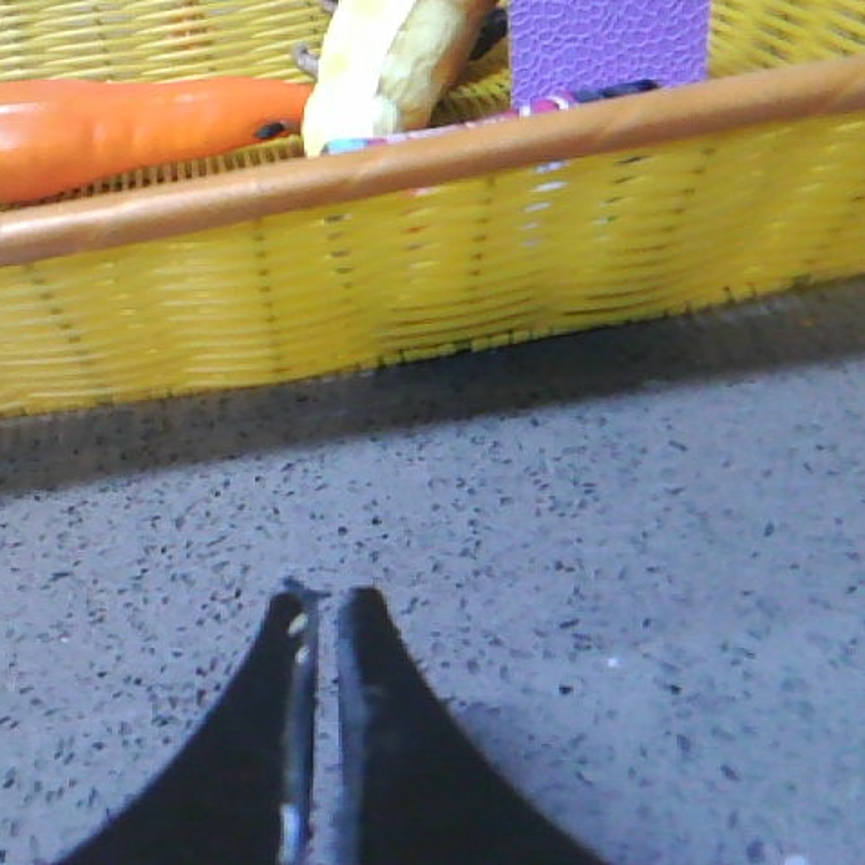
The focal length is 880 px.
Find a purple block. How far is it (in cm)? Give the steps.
Location: (572, 42)
Opposite edges: (511, 49), (706, 49)
Size in the image = 706 − 511 = 195 px
Actual size ≈ 5.9 cm
Depth = focal length × actual size ÷ size in the image = 880 × 5.9 ÷ 195 = 26.6 cm
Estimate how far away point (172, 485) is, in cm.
20.8
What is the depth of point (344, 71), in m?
0.299
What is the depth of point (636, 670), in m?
0.157
